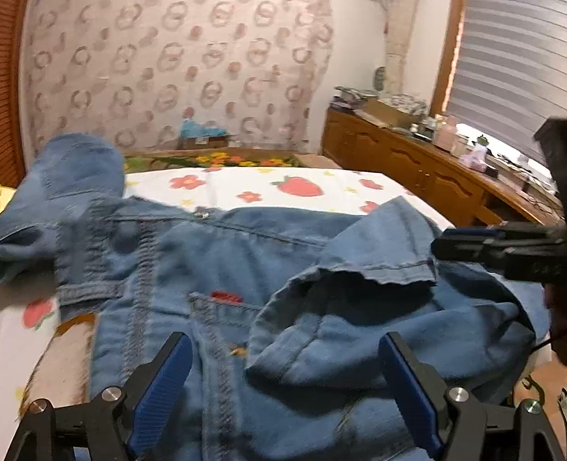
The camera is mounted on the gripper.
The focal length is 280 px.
- Calculate the distance from the wooden dresser at (420, 172) to the surface at (101, 106). Reply in plain English.
- Taking depth into account, the wooden dresser at (420, 172) and the surface at (101, 106) are 208 centimeters apart.
- Give me the depth of the surface at (201, 86). Reply in plain English.
- Relative to the camera, the surface at (201, 86) sits at a depth of 179 centimeters.
- At what distance from the camera does the surface at (345, 221) appear? Reply in plain English.
- In camera coordinates, the surface at (345, 221) has a depth of 27 centimeters.
